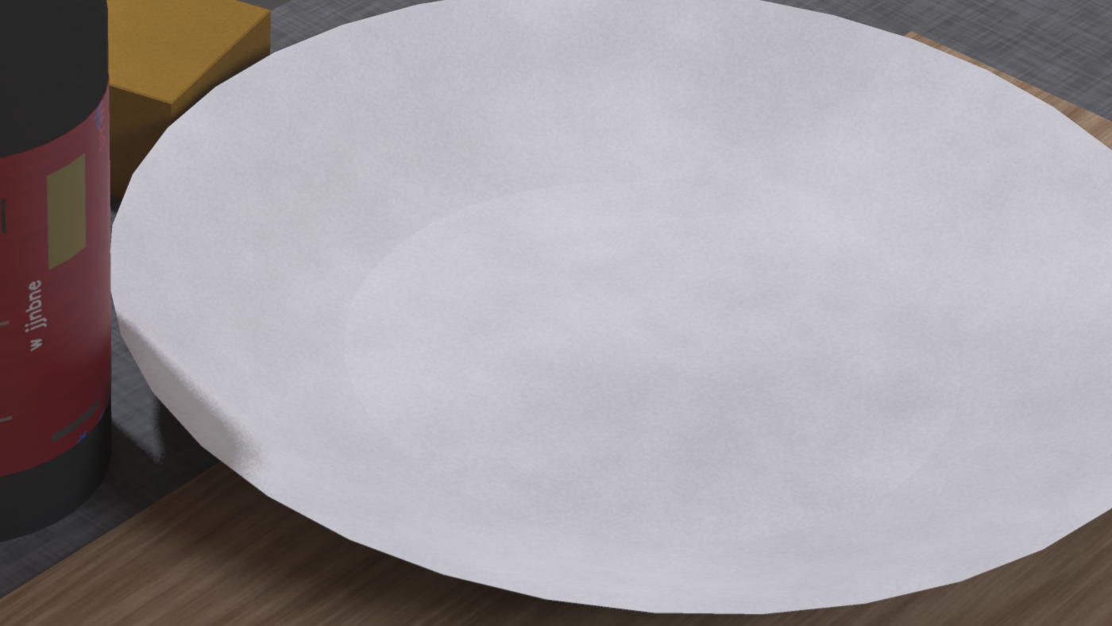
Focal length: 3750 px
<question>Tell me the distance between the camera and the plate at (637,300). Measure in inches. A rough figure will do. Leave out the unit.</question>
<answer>29</answer>
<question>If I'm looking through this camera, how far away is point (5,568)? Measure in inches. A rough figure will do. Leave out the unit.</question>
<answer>27</answer>
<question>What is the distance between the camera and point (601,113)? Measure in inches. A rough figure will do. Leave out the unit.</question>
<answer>31</answer>
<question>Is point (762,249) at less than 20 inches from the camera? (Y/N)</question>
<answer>N</answer>
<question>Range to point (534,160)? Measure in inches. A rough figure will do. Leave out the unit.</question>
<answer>31</answer>
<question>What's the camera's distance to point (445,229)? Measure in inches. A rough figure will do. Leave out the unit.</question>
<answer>30</answer>
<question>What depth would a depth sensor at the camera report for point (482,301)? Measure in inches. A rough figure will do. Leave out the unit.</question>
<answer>29</answer>
